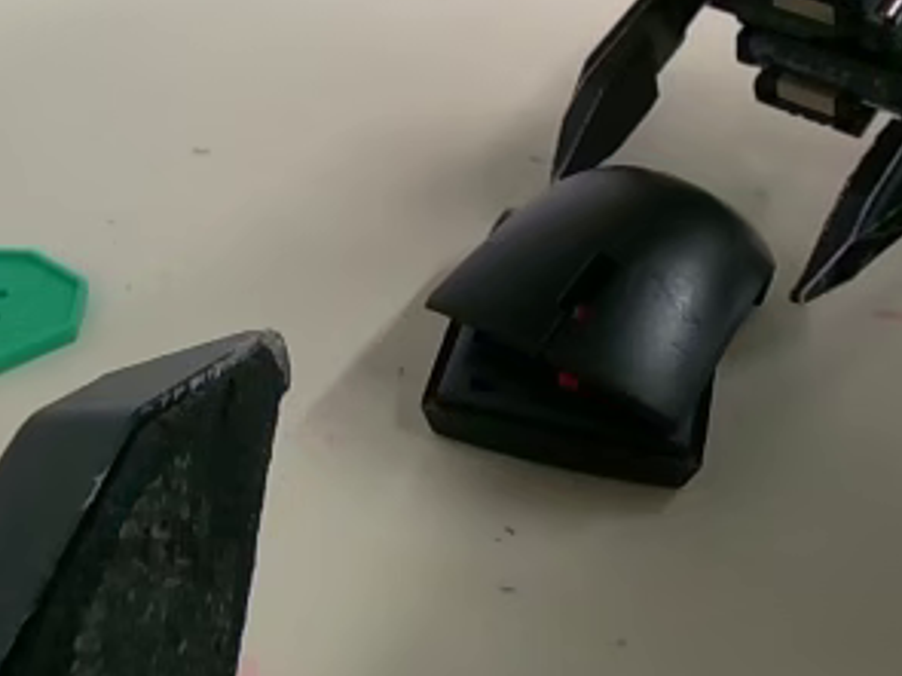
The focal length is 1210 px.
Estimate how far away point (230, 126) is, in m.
0.379
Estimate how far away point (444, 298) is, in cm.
25.6
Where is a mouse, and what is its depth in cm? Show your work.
Position in the image: (594, 313)
Edge pixels: (458, 266), (714, 366)
Size in the image = sqrt((714 - 458)^2 + (366 - 266)^2) = 275 px
True size ≈ 6.0 cm
Distance from the camera = focal length * true size / size in the image = 1210 * 6.0 / 275 = 26.4 cm
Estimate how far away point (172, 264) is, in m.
0.297
